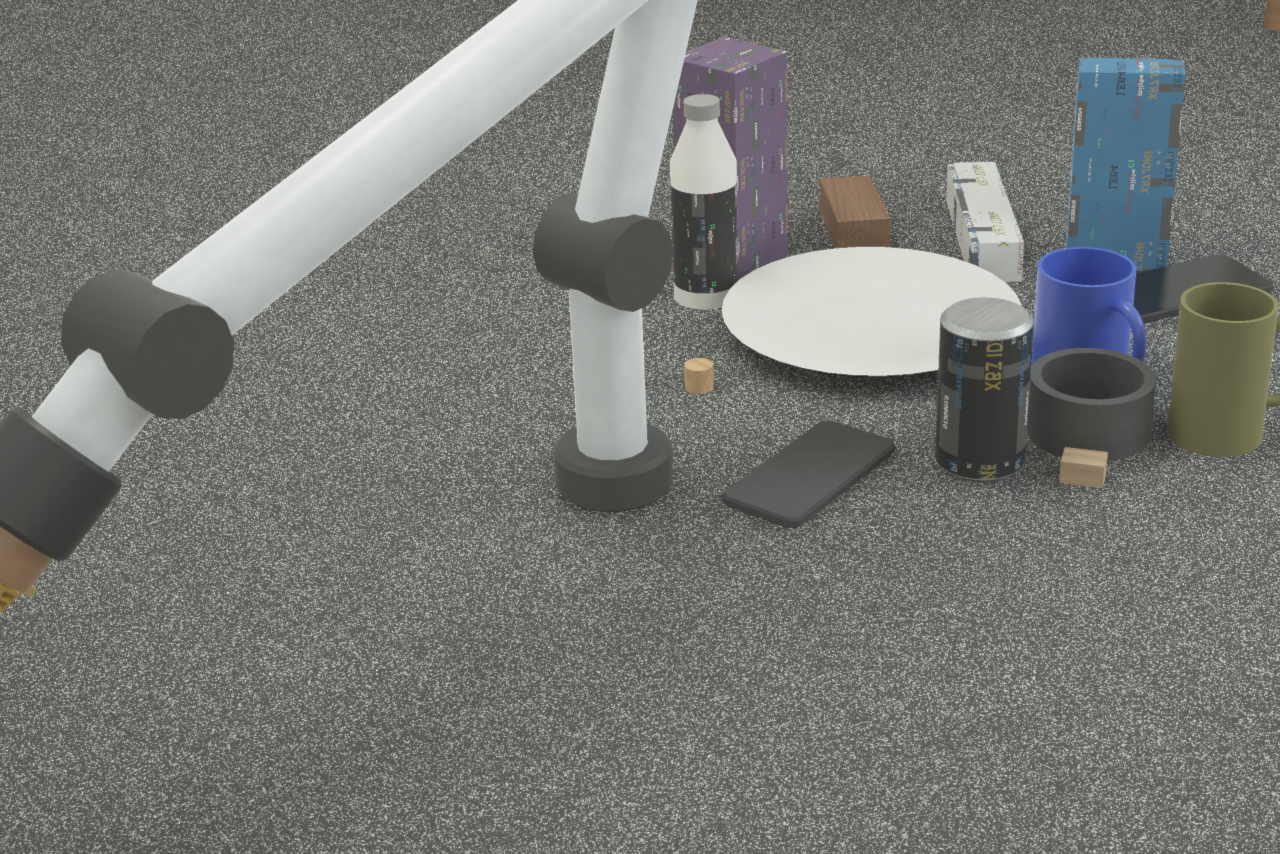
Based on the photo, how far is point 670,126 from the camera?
2161 millimetres

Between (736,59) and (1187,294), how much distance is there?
45.4 cm

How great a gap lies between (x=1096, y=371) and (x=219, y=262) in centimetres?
72.3

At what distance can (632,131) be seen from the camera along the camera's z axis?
137.0 cm

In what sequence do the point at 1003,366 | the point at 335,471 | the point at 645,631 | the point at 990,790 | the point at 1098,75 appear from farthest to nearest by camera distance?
1. the point at 1098,75
2. the point at 335,471
3. the point at 1003,366
4. the point at 645,631
5. the point at 990,790

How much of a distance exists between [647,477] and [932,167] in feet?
2.31

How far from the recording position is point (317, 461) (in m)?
1.55

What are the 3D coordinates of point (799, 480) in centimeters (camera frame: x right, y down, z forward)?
(11.6, 3.9, 148.3)

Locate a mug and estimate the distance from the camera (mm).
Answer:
[1086, 303], 1563 mm

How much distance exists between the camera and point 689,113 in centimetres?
169.5

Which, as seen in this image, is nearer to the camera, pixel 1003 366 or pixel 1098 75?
pixel 1003 366

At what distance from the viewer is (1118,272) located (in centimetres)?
161.1

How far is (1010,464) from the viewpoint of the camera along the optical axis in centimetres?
148.1

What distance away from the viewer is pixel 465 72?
124.2 centimetres

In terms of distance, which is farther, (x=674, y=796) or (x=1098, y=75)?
(x=1098, y=75)

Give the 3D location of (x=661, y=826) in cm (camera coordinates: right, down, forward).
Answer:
(1.2, 22.8, 116.3)

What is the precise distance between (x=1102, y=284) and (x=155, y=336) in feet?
2.71

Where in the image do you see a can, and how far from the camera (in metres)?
(983, 388), 1.446 metres

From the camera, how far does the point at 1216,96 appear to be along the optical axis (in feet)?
7.15
